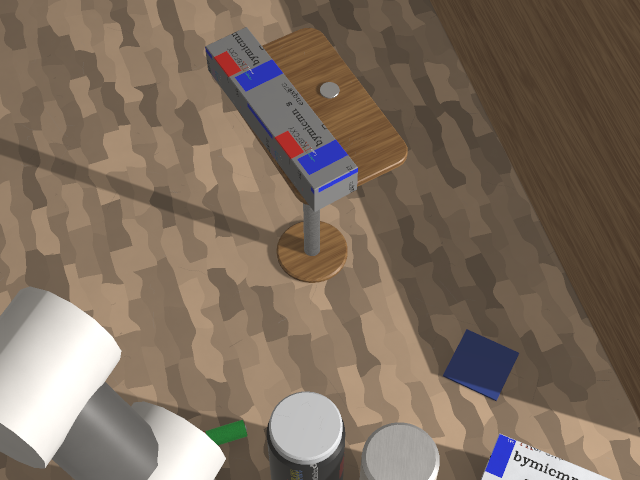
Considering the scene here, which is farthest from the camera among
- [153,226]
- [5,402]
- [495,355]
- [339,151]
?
[153,226]

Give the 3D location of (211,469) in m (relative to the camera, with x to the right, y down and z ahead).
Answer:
(-0.098, 0.207, 1.040)

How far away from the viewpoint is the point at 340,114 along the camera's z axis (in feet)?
3.60

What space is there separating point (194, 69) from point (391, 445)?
0.61m

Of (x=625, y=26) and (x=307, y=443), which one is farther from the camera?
(x=625, y=26)

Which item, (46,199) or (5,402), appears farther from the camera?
(46,199)

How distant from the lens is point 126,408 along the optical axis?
0.99 metres

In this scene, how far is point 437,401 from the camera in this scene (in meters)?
1.24

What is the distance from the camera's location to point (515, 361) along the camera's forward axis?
125.9 centimetres

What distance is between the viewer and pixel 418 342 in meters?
1.27

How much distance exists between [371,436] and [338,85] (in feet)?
1.11

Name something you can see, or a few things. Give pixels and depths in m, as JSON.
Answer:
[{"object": "coin", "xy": [329, 90], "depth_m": 1.111}, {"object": "jar", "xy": [306, 439], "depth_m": 1.064}]

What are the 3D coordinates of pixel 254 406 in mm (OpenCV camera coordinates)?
(-70, 178, 1232)

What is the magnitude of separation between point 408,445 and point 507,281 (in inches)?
11.58

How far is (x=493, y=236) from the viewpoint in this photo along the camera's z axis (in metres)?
1.34

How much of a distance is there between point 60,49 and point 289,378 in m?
0.56

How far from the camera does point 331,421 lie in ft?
3.52

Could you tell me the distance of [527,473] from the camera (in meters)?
1.12
